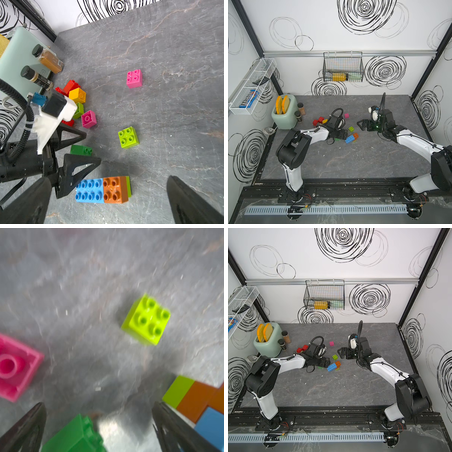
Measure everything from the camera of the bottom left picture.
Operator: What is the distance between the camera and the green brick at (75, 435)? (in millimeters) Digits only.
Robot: 84
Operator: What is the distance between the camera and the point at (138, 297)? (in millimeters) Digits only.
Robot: 136
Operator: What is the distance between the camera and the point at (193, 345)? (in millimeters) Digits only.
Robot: 155
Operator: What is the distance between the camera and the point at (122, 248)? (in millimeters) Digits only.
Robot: 133
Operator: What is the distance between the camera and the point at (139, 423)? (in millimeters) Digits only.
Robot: 127
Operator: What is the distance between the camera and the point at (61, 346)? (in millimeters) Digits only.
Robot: 107
